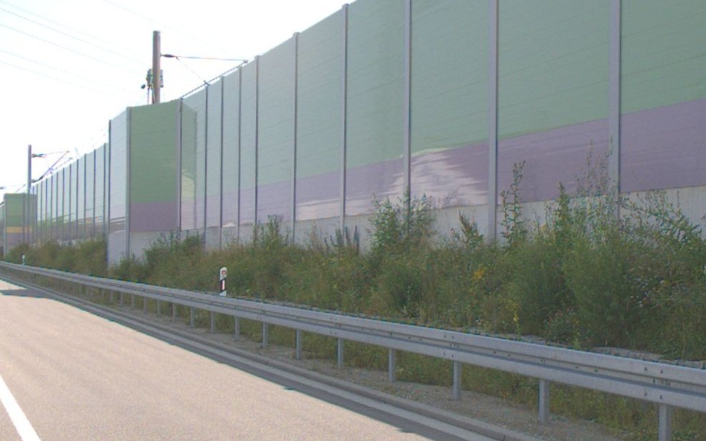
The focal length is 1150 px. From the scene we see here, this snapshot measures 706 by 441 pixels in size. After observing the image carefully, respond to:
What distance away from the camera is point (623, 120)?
15.3m

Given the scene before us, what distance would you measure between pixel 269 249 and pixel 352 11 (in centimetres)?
555

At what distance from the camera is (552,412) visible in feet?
36.1

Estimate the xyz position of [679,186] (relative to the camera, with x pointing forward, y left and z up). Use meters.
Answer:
(14.08, -4.08, 0.40)

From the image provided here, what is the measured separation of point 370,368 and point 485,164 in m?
4.53

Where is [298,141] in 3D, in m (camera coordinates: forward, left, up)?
(29.45, 1.38, 1.92)

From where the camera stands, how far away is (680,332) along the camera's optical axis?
476 inches

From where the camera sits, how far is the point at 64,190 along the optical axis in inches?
3059

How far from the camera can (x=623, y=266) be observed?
12705 millimetres

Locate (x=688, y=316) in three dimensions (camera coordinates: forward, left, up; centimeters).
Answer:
(1205, -360, -98)

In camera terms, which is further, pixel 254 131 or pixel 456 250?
pixel 254 131

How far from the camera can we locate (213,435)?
10.2 metres

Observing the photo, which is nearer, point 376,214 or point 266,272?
point 376,214

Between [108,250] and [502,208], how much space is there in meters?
35.7

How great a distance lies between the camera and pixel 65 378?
588 inches

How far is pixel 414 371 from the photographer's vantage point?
596 inches

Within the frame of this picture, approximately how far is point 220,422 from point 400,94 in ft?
42.5

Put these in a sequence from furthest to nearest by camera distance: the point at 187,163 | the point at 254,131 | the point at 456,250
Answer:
the point at 187,163 → the point at 254,131 → the point at 456,250

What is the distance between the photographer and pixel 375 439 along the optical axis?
10105mm

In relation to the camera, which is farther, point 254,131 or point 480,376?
point 254,131

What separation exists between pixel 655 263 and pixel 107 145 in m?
49.5

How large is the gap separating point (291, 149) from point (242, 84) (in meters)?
5.73

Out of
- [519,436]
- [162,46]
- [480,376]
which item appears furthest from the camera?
[162,46]
